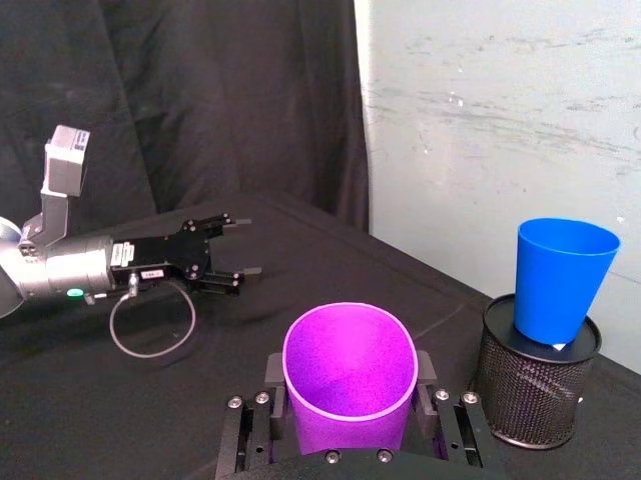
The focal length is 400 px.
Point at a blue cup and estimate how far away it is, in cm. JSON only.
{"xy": [564, 255], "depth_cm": 25.2}
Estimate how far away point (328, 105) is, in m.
0.939
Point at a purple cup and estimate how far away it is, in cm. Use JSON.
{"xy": [351, 362], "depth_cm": 17.5}
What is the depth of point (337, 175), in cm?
102.5
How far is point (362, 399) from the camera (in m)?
0.180
